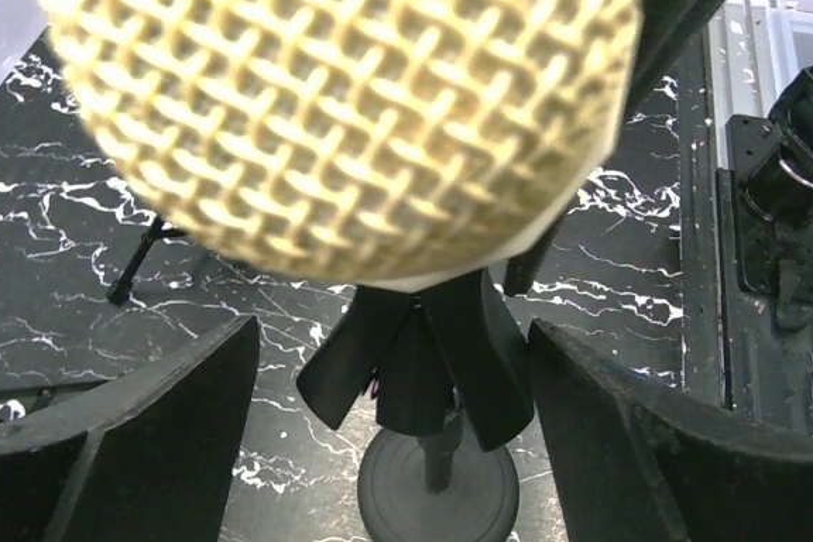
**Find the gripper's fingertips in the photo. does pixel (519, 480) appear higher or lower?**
Lower.

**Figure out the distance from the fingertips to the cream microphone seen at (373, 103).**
9.7 cm.

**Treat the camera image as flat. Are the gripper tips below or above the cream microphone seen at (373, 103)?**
Below.

